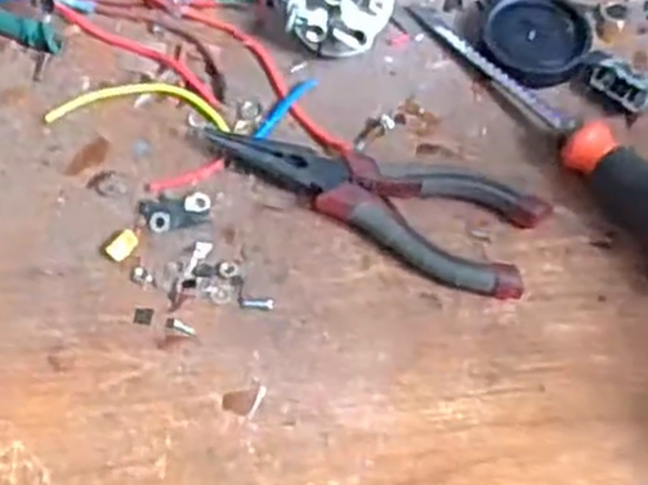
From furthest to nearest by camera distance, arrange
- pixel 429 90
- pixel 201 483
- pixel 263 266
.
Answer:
pixel 429 90 > pixel 263 266 > pixel 201 483

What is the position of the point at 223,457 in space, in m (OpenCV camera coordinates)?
(-0.041, 0.087, 0.365)

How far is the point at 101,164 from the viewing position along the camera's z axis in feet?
1.405

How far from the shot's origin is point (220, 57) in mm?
457

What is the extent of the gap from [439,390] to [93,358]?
0.484 ft

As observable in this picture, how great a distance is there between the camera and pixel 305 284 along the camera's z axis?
1.305ft

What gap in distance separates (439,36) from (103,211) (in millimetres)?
194

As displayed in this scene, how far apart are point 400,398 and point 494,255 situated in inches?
3.11

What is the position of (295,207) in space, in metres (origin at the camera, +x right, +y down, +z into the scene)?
(-0.013, -0.016, 0.418)

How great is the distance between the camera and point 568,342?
0.386 metres

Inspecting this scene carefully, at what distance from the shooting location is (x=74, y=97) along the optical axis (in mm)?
447

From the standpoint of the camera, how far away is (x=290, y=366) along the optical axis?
382 millimetres

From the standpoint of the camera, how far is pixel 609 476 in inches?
14.20

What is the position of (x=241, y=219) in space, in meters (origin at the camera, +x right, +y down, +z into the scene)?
(-0.038, -0.011, 0.414)

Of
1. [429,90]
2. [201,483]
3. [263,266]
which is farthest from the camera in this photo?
[429,90]

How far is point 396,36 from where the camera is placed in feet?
1.522

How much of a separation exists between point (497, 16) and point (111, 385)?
0.262 metres

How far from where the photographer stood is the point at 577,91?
0.449 m

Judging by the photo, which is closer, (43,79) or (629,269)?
(629,269)

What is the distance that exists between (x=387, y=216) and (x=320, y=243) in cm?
3.5

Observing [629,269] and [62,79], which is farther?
[62,79]

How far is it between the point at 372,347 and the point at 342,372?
0.057 ft
